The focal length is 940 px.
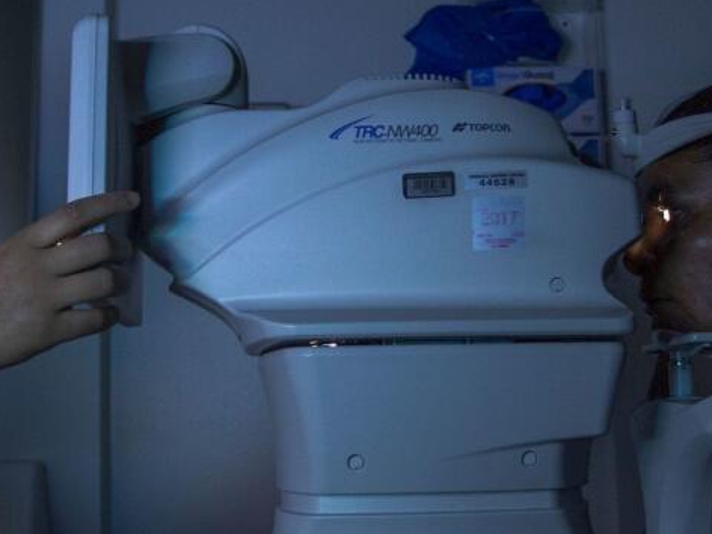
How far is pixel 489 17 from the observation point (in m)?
1.80

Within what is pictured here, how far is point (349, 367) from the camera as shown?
2.42 feet

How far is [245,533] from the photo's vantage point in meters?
1.69

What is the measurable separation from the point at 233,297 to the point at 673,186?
460 mm

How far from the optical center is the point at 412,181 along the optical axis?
769 millimetres

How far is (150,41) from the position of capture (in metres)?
0.81

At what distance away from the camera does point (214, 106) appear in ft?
2.69

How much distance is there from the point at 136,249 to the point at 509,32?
1.15 metres

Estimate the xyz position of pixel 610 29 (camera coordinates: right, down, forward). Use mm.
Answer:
(473, -438, 1792)

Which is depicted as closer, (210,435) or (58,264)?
(58,264)

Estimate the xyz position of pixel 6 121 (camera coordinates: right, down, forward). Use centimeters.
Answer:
(-66, -27, 180)

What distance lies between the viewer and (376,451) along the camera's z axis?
2.42ft

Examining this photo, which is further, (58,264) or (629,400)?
(629,400)

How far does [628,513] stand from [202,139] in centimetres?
118

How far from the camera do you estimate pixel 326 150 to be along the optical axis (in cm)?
78

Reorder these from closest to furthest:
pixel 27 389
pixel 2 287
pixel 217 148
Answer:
pixel 2 287
pixel 217 148
pixel 27 389

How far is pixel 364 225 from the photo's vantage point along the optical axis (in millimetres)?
762

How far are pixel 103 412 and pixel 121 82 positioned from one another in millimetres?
1018

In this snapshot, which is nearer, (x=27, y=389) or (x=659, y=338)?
(x=659, y=338)

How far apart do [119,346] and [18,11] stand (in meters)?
0.66

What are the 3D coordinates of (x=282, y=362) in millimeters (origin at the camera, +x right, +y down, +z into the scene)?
(-59, 78, 755)

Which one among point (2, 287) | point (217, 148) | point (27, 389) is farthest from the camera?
point (27, 389)

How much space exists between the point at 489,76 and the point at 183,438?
871 millimetres
